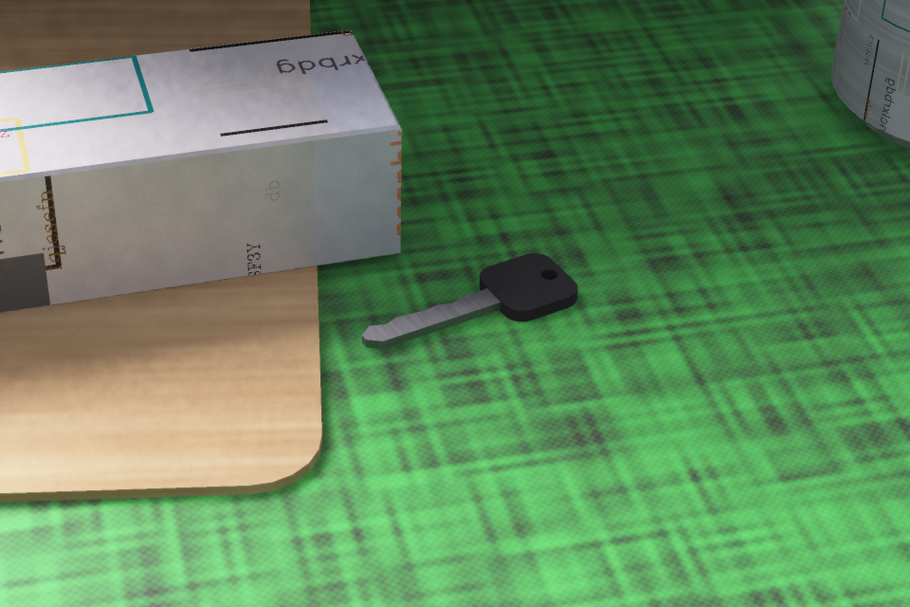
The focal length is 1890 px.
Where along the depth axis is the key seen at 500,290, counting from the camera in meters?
0.434 metres.

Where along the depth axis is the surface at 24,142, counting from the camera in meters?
0.414 metres.

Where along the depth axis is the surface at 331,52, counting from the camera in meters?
0.449 metres.

